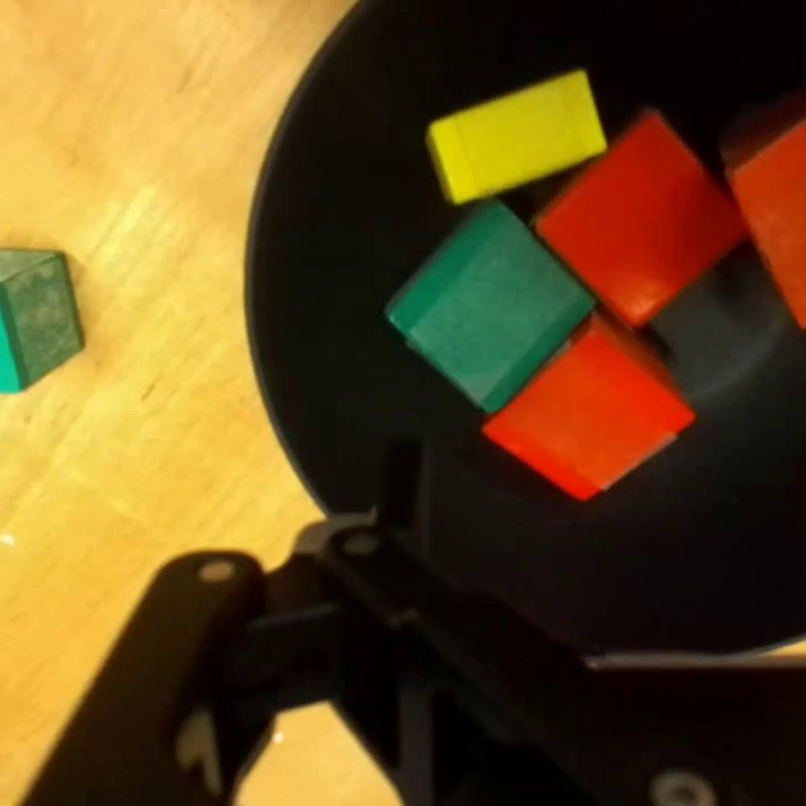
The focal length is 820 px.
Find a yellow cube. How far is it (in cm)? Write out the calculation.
Position in the image: (517, 138)
Edges: (436, 167), (595, 111)
Span in pixels = sqrt((595 - 436)**2 + (167 - 111)**2) = 169 px
True span ~ 3.4 cm
Distance = focal length * true span / span in pixels = 820 * 3.4 / 169 = 16.5 cm
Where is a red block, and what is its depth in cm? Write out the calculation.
Position in the image: (642, 225)
Edges: (583, 280), (703, 167)
Span in pixels = sqrt((703 - 583)**2 + (280 - 167)**2) = 165 px
True span ~ 3.6 cm
Distance = focal length * true span / span in pixels = 820 * 3.6 / 165 = 17.9 cm
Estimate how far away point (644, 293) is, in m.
0.20
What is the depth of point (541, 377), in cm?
19.8
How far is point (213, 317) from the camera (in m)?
0.25
